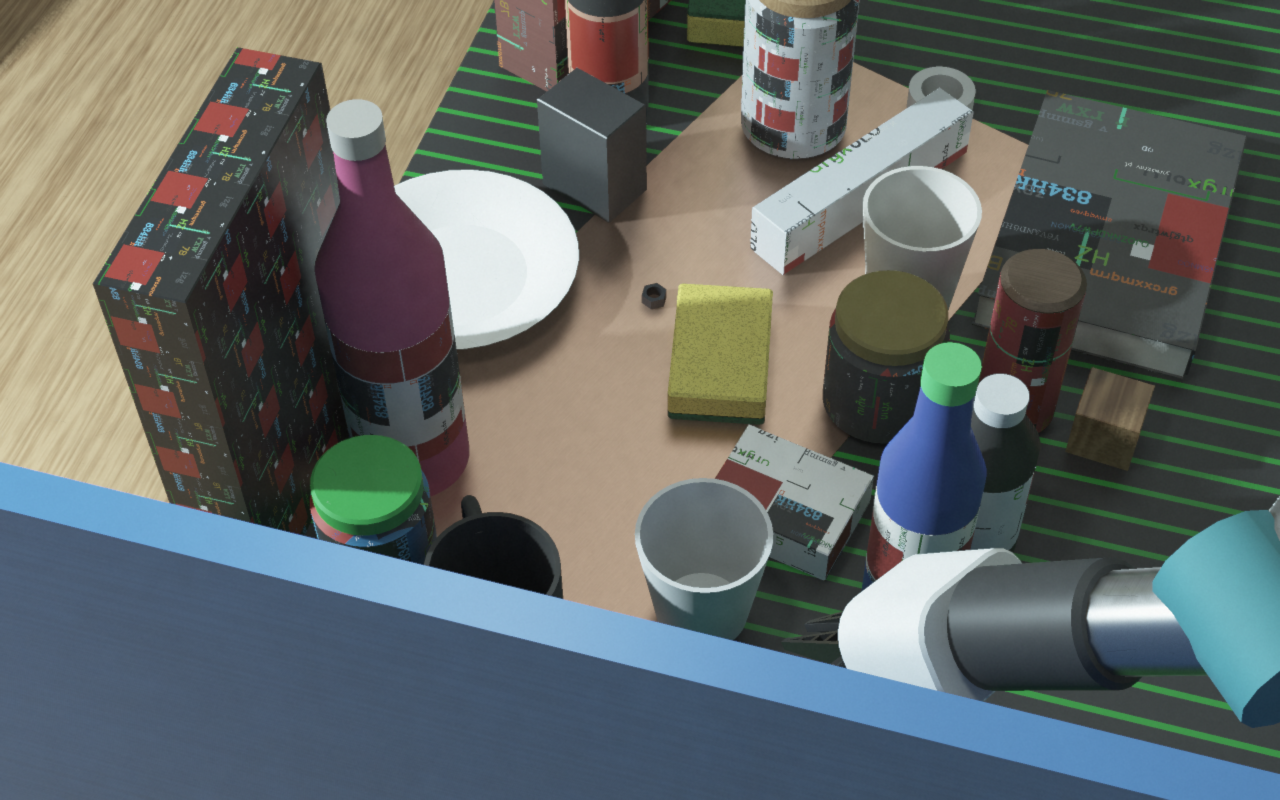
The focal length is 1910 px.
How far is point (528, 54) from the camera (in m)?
1.464
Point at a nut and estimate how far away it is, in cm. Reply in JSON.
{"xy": [654, 291], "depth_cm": 134.5}
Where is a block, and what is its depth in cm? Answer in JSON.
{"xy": [1109, 418], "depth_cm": 122.3}
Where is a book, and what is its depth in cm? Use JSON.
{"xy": [1124, 224], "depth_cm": 134.3}
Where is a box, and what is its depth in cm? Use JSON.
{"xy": [234, 298], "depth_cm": 103.2}
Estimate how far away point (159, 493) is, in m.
2.075
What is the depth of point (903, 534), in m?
1.088
